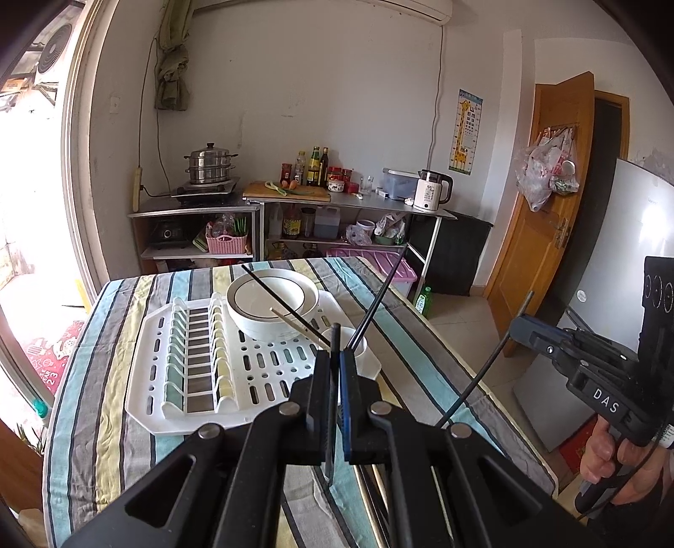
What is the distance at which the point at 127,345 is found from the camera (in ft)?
1.16

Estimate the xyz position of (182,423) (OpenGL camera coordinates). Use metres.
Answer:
(-0.194, -0.172, -0.260)

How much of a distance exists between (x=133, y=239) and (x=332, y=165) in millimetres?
1291

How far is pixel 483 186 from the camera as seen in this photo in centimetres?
179.3

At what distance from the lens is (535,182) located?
41.17 inches

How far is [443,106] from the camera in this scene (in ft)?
4.60

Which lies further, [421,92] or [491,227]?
[491,227]

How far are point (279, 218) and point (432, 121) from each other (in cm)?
129.5

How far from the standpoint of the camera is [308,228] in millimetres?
1637

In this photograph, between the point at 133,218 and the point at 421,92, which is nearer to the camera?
the point at 133,218

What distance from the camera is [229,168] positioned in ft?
3.95

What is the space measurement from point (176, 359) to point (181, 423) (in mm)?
121

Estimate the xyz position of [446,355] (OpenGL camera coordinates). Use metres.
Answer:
(0.217, -0.124, -0.452)

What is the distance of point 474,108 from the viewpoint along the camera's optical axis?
141.0 cm

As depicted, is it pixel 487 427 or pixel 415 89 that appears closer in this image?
pixel 487 427

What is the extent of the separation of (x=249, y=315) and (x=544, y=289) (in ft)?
5.20

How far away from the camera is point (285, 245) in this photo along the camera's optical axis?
1.70 meters

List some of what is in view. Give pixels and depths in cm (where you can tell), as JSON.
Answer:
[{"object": "white plastic dish rack", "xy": [270, 367], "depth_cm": 38.0}, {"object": "thin black chopstick", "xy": [335, 380]}, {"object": "striped tablecloth", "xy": [127, 422]}, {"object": "small white cup", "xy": [362, 346]}]
